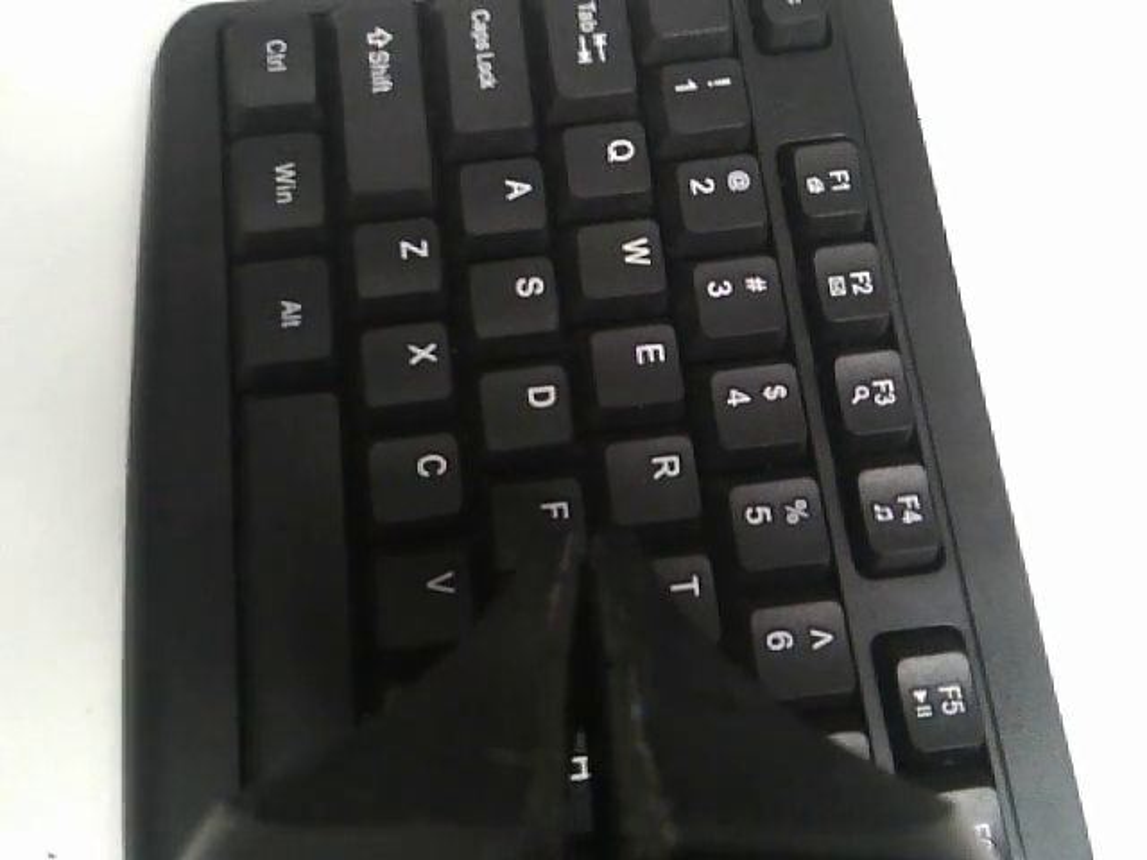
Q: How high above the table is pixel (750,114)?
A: Its height is 17 mm.
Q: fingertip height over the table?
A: The tips are 33 mm up.
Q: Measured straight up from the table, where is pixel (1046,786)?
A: Its height is 15 mm.
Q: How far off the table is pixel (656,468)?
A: Its height is 17 mm.
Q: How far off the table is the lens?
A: The camera is at 158 mm.
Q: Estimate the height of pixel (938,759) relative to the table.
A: Its height is 17 mm.
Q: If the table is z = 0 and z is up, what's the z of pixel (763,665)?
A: Its height is 18 mm.
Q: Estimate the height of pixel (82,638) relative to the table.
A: Its height is 0 mm.
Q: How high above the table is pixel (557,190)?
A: It's 16 mm up.
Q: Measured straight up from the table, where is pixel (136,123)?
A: It's 0 mm up.
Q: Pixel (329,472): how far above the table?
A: Its height is 17 mm.
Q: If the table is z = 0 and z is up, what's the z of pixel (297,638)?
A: Its height is 16 mm.
